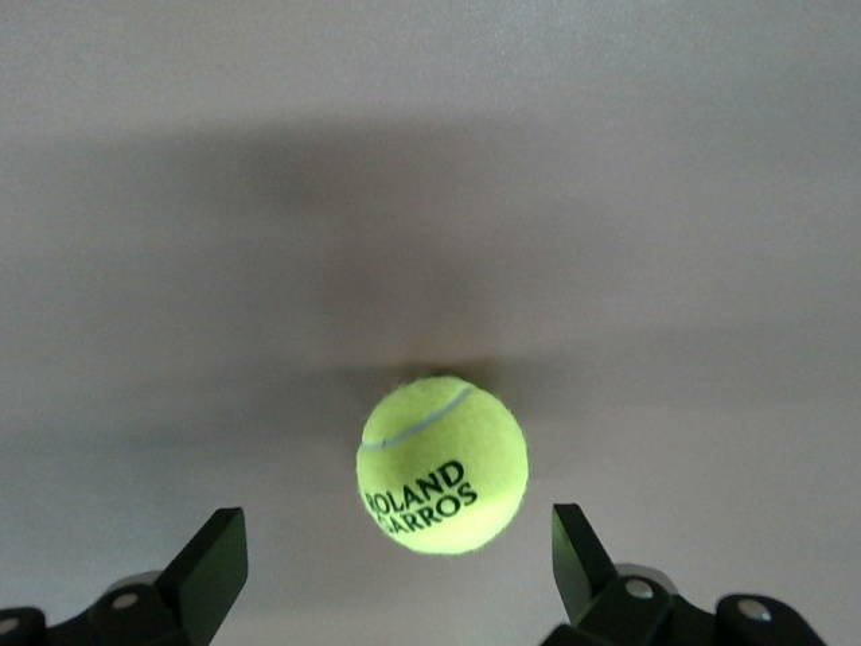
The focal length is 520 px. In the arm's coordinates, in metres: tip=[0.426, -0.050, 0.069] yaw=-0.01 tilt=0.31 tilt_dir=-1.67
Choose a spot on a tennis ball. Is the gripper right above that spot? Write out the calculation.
Tennis ball: at (444, 467)
Where the gripper would land: (402, 483)
Gap right in the picture: about 0.014 m
Gap up in the picture: about 0.006 m
Picture right, in the arm's axes = (cos(yaw), sin(yaw)) = (cos(-0.01), sin(-0.01)) = (1.000, -0.010)
Picture up, in the arm's axes = (-sin(yaw), cos(yaw)) = (0.010, 1.000)
Move = gap right * picture right + gap up * picture up = 0.014 * (1.000, -0.010) + 0.006 * (0.010, 1.000) = (0.014, 0.006) m
Goal = tip + move = (0.426, -0.050) + (0.014, 0.006) = (0.440, -0.044) m
Length of the move = sqrt(0.014^2 + 0.006^2) = 0.015 m
Lined up (within 0.02 m)? 0.015 < 0.02, so yes
